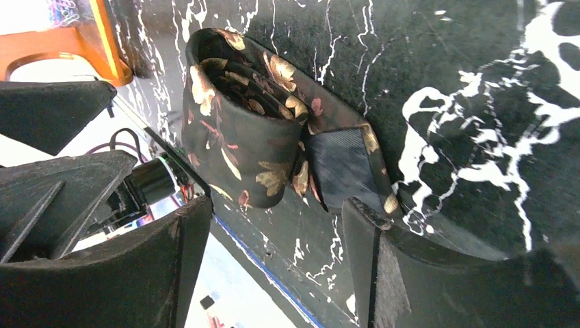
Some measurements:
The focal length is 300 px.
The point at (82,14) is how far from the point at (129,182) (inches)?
Roughly 9.7 inches.

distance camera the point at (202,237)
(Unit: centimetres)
Roughly 13.6 centimetres.

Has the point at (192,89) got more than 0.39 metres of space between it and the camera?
No.

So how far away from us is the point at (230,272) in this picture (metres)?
Roughly 0.495 metres.

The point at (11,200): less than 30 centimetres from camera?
Yes.

